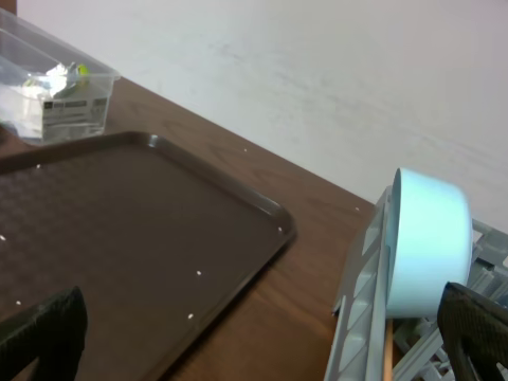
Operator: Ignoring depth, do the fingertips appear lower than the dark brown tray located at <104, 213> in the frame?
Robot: Yes
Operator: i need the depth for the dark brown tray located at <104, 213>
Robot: 0.372m
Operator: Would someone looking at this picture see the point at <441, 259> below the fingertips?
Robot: No
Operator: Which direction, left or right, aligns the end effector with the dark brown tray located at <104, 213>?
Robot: Left
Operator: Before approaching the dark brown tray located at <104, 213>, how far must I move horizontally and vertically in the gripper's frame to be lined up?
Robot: 0.176m to the left, 0.107m down
